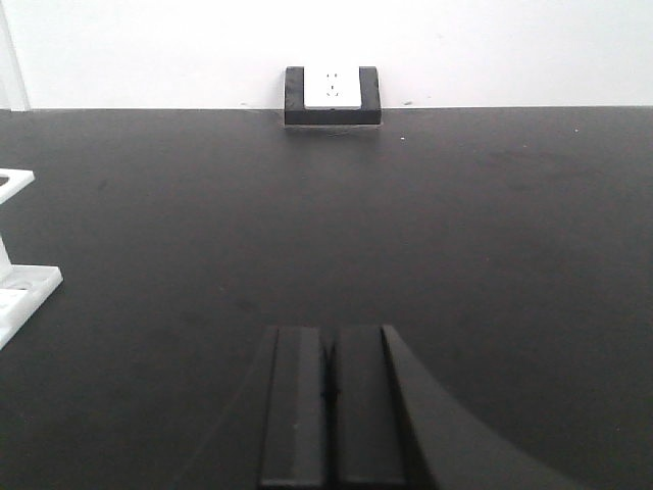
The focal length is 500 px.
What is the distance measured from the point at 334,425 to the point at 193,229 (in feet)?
1.340

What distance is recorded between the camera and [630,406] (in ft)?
0.954

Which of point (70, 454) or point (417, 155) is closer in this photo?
point (70, 454)

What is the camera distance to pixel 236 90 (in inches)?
32.92

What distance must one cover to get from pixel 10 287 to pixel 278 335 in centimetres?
34.7

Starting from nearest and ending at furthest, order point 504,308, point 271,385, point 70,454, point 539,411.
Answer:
point 271,385 → point 70,454 → point 539,411 → point 504,308

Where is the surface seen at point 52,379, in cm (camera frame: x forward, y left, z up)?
(30.9, 16.6, -9.2)

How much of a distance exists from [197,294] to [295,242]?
0.339 ft

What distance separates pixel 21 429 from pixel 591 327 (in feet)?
1.182

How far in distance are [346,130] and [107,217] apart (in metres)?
0.340

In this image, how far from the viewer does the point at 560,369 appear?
0.316 m

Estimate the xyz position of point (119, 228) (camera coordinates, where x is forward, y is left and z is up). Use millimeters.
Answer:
(470, 192, -1)

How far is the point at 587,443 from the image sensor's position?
26.9 centimetres

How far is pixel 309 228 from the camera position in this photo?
47.1cm

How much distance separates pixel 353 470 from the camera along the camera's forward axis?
0.239ft

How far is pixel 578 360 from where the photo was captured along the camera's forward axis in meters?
0.324

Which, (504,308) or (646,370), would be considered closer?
(646,370)

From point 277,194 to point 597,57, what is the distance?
0.626 meters

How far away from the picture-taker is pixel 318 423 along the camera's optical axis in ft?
0.262

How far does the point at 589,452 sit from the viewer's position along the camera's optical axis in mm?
264

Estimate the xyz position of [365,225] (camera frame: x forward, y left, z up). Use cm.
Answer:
(47.7, -3.7, 0.2)

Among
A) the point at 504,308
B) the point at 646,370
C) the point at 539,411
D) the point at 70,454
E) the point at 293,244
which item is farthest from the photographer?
the point at 293,244

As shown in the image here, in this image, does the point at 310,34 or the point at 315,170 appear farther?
the point at 310,34
